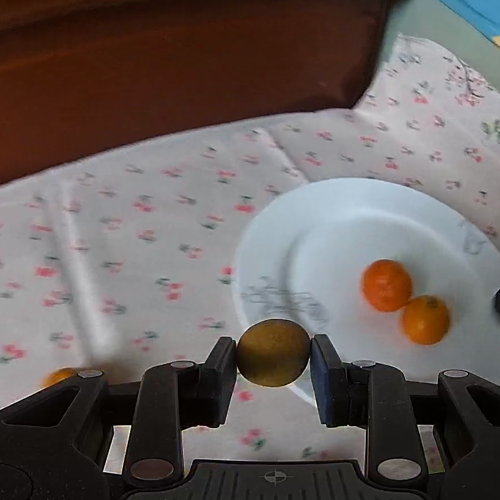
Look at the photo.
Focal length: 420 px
The side of the image the cloth at (x=101, y=260) must move toward to reach the white plate at (x=305, y=250) is the right.
Relative to the orange at (x=384, y=281), the cloth at (x=101, y=260) is on the left in the image.
